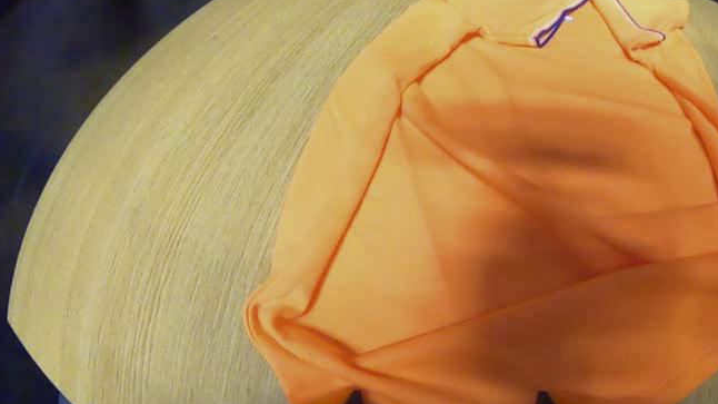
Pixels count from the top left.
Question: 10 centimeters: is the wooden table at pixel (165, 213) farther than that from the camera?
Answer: yep

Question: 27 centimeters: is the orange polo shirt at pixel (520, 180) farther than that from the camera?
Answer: nope

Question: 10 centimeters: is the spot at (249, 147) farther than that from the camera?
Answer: yep

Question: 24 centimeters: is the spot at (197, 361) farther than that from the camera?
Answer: nope

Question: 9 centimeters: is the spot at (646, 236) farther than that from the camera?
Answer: yep

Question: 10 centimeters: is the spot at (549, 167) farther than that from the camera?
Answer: yep

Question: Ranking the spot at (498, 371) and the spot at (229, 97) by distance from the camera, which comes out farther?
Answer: the spot at (229, 97)

